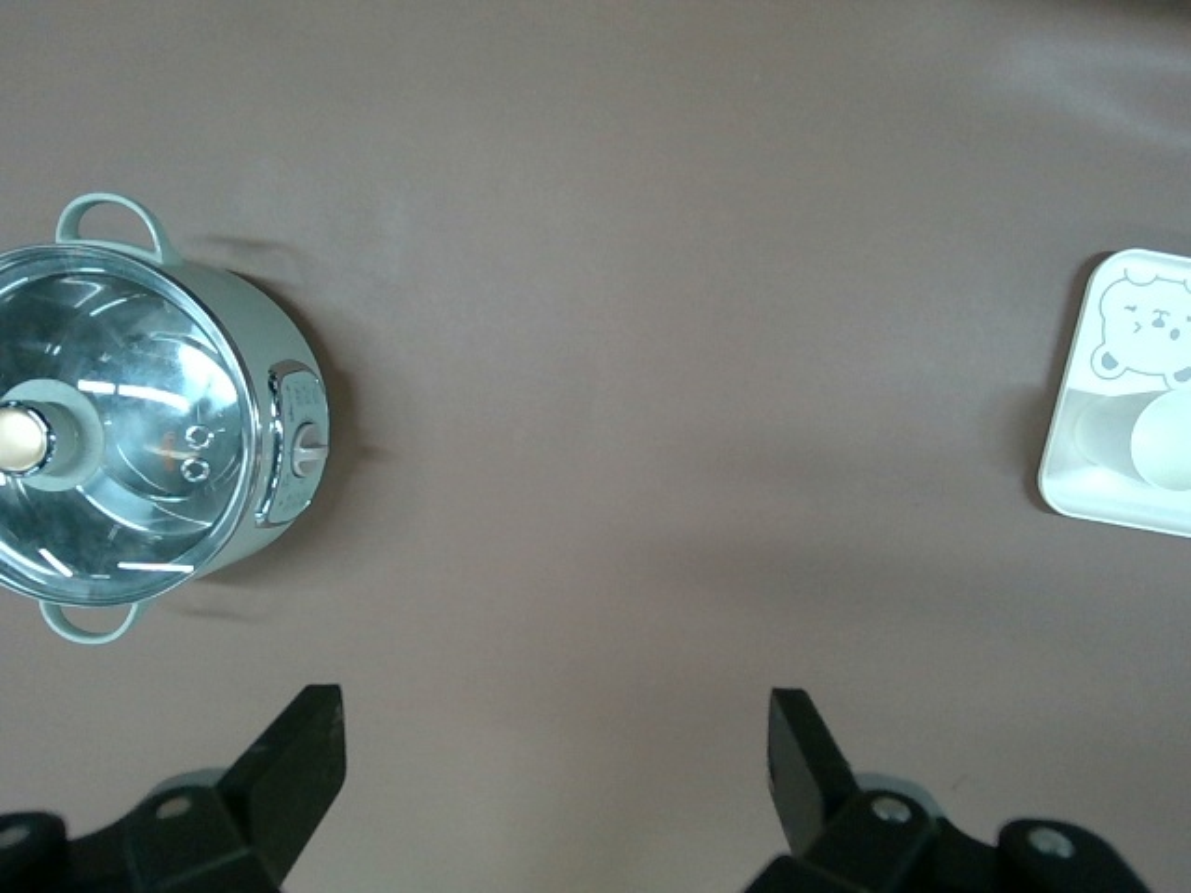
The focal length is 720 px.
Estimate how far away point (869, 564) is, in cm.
61.7
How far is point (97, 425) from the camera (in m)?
0.453
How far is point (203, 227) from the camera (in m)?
0.589
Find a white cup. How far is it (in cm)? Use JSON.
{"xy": [1136, 436], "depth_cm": 52.0}
